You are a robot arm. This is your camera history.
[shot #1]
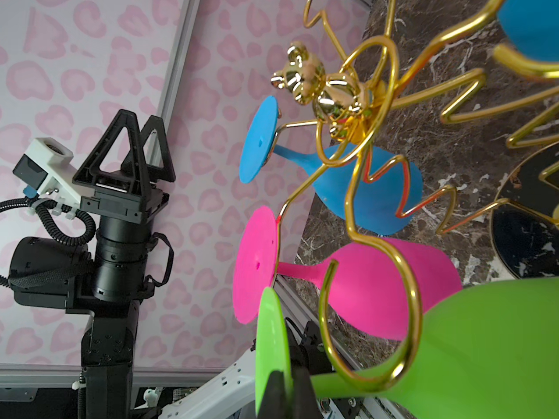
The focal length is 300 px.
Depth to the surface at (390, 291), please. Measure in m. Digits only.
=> 0.213
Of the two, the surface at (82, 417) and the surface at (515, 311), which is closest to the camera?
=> surface at (515, 311)
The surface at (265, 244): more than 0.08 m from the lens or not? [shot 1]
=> yes
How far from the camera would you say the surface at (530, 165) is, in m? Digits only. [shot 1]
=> 0.319
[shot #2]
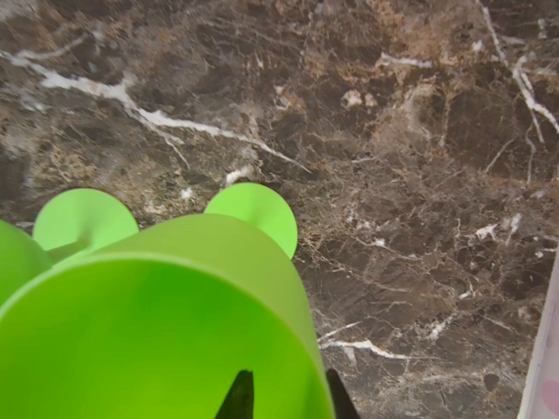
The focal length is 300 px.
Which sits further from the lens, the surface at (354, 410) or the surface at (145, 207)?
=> surface at (145, 207)
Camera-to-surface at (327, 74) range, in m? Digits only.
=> 0.227
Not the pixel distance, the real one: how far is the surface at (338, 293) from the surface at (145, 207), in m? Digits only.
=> 0.167
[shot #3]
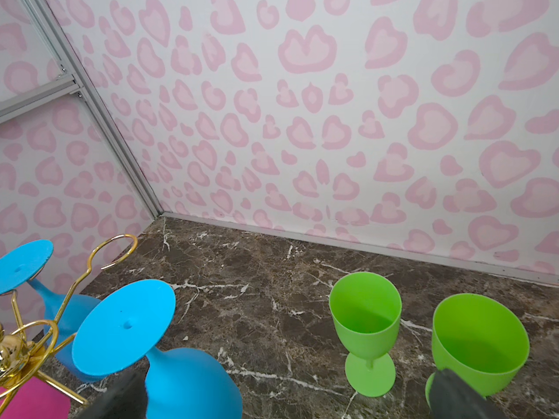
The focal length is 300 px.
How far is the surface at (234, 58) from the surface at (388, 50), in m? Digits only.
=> 0.271
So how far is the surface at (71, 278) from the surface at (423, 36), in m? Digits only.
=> 0.929
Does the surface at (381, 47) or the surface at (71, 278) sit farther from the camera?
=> surface at (71, 278)
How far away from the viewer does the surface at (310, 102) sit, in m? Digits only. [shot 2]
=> 0.227
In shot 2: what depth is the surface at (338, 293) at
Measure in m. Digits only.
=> 0.245
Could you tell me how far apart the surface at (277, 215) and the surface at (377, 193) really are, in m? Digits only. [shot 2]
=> 0.084
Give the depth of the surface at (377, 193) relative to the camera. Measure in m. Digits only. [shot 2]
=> 0.239
